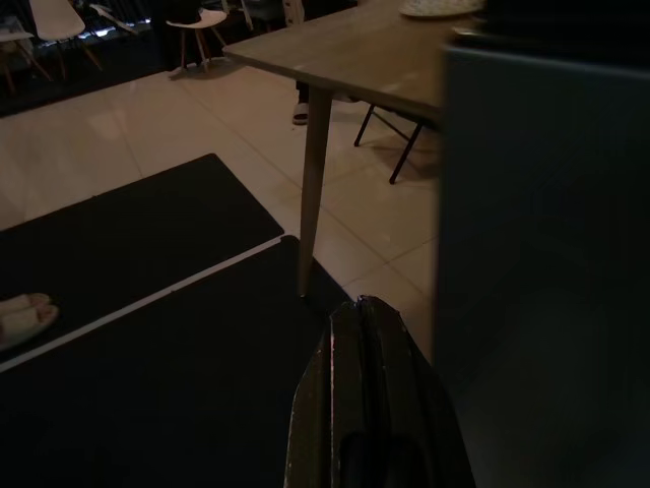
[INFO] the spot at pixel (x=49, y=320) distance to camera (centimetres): 111.7
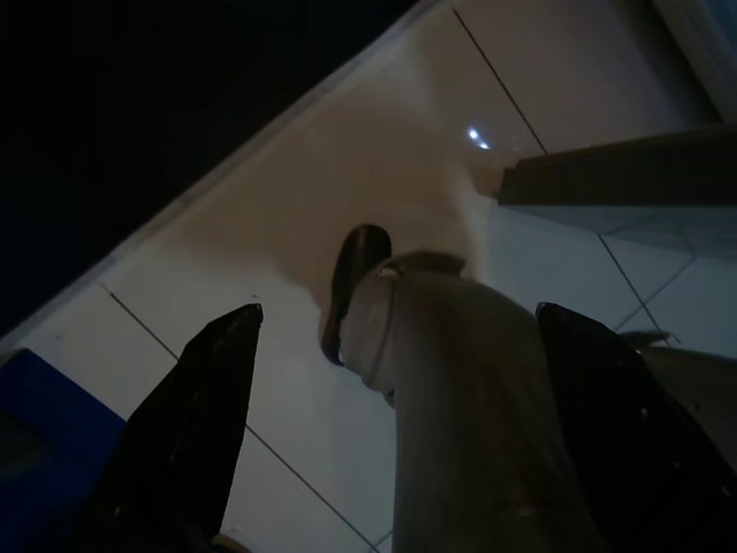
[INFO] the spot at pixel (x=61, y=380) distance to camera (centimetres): 57.2
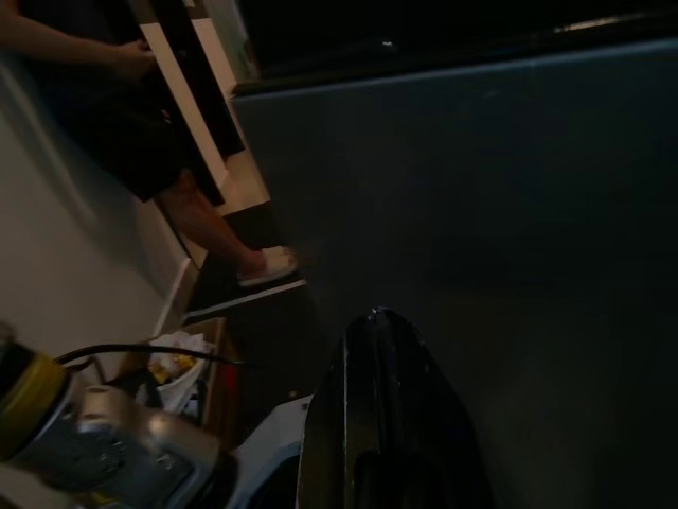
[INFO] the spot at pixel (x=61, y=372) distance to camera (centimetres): 23.3
